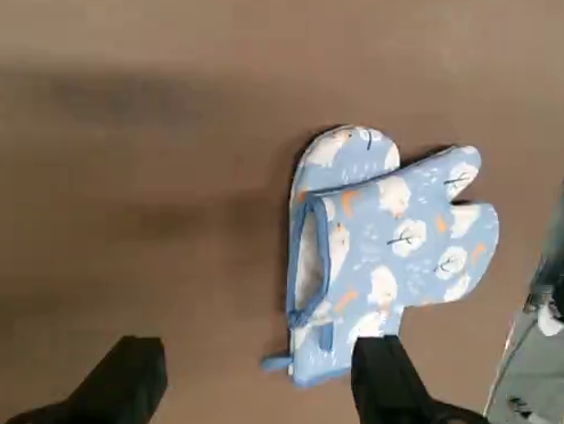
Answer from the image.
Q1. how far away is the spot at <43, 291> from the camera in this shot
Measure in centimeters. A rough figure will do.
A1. 33

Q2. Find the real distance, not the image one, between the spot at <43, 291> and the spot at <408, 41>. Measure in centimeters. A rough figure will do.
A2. 36

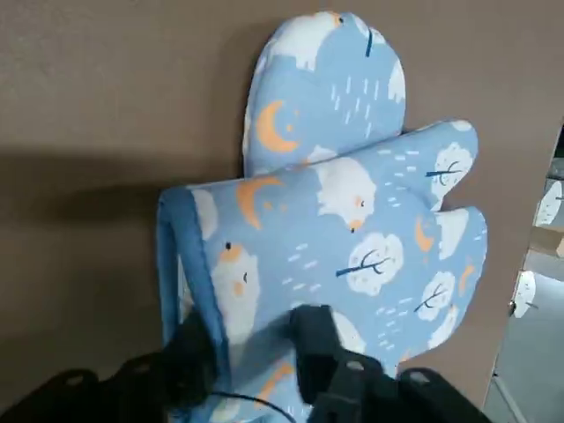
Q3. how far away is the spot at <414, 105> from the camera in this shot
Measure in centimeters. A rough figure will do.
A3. 24

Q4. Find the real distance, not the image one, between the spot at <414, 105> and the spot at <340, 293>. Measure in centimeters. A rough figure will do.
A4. 15

